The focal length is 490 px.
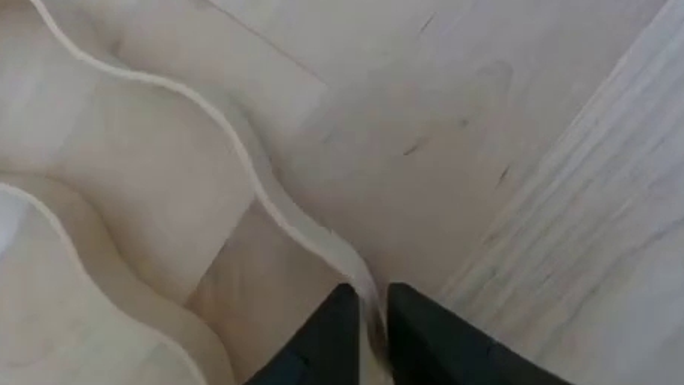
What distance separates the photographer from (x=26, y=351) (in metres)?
0.116

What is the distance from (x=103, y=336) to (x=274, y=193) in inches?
2.22

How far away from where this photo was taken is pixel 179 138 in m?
0.105

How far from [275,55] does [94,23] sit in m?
0.041

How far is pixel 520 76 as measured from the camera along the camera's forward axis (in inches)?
3.89

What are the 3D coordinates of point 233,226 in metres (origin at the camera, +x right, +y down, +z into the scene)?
(-0.024, 0.007, 0.106)

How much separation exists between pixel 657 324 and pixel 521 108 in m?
0.054

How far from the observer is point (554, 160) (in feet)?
0.328

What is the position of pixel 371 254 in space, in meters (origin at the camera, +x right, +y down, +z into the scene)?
(0.006, 0.014, 0.105)

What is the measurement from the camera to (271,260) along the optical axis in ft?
0.347

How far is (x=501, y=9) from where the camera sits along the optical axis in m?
0.098

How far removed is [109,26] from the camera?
10.5cm

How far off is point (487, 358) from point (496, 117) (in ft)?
0.168

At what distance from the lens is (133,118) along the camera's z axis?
105mm
